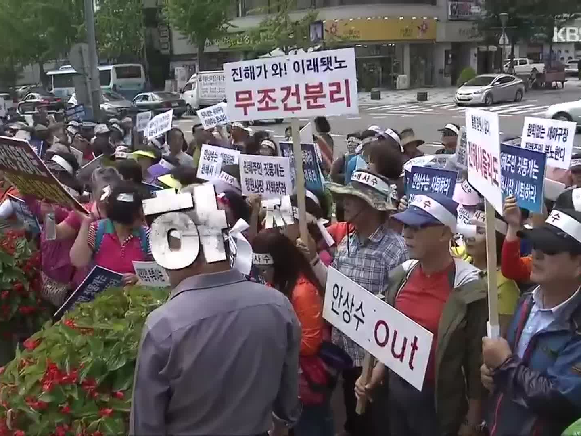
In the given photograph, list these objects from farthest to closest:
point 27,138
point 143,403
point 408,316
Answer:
point 27,138, point 408,316, point 143,403

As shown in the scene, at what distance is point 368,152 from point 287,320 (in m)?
4.49

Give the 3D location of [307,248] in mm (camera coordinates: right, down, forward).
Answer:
(95, 170, 4204)

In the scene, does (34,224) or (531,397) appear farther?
(34,224)

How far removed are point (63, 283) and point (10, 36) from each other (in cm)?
878

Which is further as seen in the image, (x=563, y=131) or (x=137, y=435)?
(x=563, y=131)

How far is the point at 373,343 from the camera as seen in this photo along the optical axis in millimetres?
3419

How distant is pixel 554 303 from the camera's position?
2.95 meters

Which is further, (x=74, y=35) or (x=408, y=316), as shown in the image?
(x=74, y=35)

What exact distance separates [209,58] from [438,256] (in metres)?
7.60

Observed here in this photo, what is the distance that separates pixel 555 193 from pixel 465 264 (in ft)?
7.34

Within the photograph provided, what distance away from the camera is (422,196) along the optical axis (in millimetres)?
3758

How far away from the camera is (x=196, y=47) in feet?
34.4

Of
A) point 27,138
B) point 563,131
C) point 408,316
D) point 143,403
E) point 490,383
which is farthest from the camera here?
point 27,138

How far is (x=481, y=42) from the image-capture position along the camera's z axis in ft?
26.5

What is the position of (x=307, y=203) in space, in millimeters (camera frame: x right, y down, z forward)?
(119, -103, 5176)

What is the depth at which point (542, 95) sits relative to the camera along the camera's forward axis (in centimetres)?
799

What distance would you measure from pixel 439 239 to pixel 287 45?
5.26 m

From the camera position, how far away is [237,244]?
9.54ft

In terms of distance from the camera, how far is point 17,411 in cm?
321

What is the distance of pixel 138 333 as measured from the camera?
3316mm

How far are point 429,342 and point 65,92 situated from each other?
13194 mm

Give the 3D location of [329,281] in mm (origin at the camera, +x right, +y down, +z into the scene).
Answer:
(193, 311, 3643)
